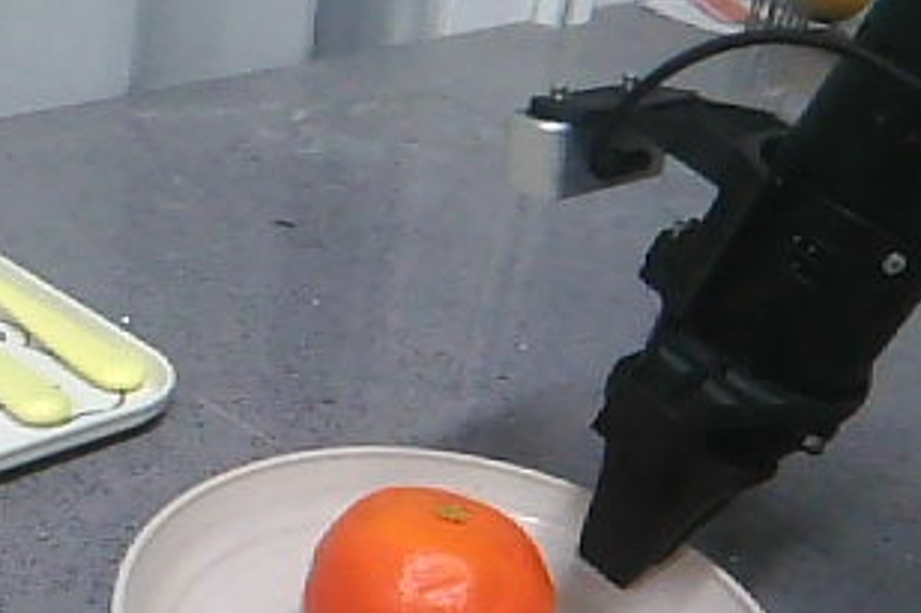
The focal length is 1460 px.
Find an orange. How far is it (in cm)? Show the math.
Position in the image: (426, 593)
Edge pixels: (303, 604), (554, 604)
Span in the image = 554 − 303 = 251 px
True span ≈ 7.1 cm
Depth = focal length × true span / span in the image = 1460 × 7.1 / 251 = 41.3 cm
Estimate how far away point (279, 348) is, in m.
0.625
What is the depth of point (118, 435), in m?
0.544
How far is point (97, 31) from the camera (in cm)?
87.0
